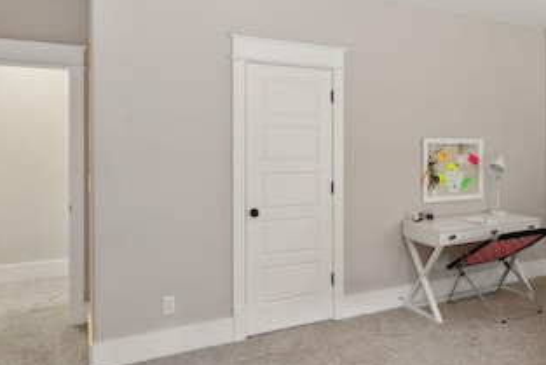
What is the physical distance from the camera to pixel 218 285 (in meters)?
3.58

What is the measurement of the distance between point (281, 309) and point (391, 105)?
1.90m

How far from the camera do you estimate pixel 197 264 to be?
353 cm

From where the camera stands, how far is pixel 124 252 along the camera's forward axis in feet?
11.1

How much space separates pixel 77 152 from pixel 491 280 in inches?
149

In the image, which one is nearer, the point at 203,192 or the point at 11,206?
the point at 203,192

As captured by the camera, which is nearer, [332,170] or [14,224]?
[332,170]

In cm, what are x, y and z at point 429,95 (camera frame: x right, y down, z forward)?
(143, -79, 413)

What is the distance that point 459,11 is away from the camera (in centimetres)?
418

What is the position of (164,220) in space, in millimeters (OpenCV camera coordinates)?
(-669, 253, 3456)

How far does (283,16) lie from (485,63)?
2.10 m

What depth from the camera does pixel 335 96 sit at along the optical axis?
3.79 metres

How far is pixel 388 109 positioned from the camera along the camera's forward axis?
13.1ft

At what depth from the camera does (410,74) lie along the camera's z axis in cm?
405

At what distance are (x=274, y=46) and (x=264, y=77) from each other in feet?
0.81

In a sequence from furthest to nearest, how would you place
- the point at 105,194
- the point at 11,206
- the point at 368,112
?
1. the point at 11,206
2. the point at 368,112
3. the point at 105,194

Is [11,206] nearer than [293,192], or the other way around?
[293,192]

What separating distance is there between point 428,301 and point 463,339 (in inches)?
28.0

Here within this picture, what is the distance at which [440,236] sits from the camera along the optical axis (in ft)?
11.6

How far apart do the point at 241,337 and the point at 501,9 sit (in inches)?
142

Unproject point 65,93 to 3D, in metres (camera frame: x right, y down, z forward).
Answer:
(-2.23, -1.02, 6.10)

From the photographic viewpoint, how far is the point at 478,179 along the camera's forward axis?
14.2ft

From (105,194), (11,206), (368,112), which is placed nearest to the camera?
(105,194)
